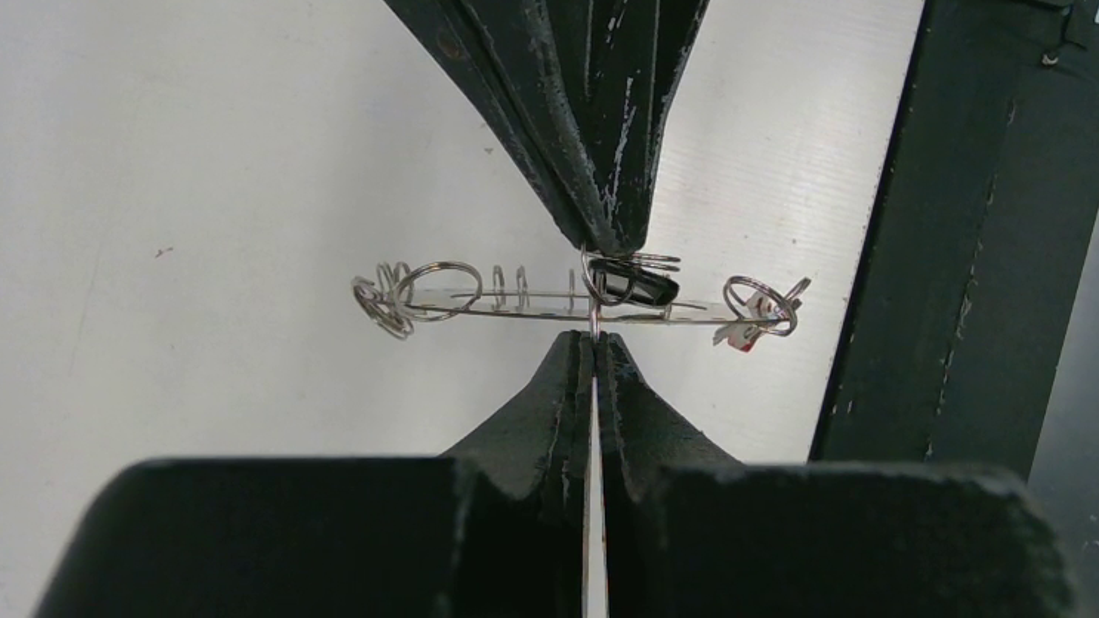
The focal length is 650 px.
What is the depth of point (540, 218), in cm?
38.7
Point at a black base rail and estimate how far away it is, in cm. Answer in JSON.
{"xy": [988, 204], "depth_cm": 38.9}
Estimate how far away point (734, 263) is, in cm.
38.9
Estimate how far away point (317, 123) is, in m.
0.387
